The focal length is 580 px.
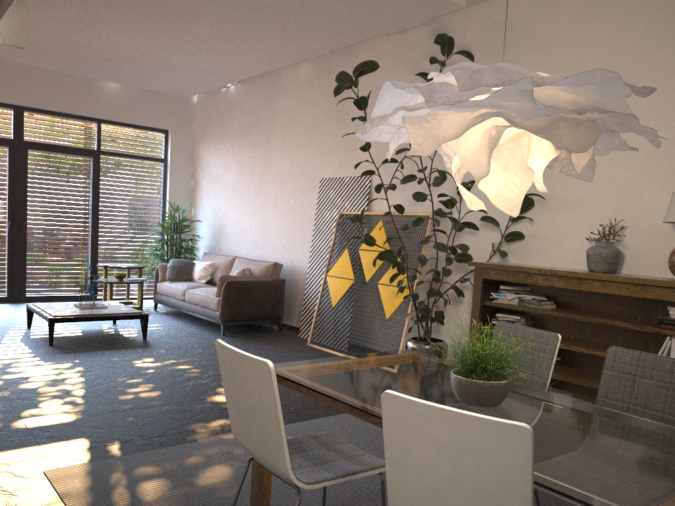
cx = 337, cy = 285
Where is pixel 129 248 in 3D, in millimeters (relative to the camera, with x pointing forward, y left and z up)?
(9837, 3505, 625)

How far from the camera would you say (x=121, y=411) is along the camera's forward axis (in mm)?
4118

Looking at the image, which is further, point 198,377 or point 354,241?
point 354,241

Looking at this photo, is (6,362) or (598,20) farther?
(6,362)

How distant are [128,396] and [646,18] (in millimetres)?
4791

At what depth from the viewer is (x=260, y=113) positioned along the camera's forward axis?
8.48 metres

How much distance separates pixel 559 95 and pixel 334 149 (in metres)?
5.37

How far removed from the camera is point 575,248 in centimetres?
473

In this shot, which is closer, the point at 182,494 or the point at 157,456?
the point at 182,494

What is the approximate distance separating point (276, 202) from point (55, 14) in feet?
11.1

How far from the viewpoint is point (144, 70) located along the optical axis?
8078 millimetres

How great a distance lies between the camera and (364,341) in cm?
618

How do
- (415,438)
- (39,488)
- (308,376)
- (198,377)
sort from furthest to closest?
(198,377) → (39,488) → (308,376) → (415,438)

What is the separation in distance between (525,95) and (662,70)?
320 centimetres

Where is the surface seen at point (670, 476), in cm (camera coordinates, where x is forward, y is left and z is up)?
(166, -95, -55)

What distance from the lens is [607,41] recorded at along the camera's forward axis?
4.51 m

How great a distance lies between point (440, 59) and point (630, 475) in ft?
16.5

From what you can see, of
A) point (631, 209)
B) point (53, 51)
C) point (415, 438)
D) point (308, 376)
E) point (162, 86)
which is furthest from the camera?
point (162, 86)

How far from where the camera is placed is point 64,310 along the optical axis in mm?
6440

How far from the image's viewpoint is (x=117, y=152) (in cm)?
954

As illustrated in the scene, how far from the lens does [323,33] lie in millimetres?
6148

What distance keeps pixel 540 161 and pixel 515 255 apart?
10.4 ft

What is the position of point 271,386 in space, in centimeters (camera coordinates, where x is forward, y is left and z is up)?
(192, 22, -33)
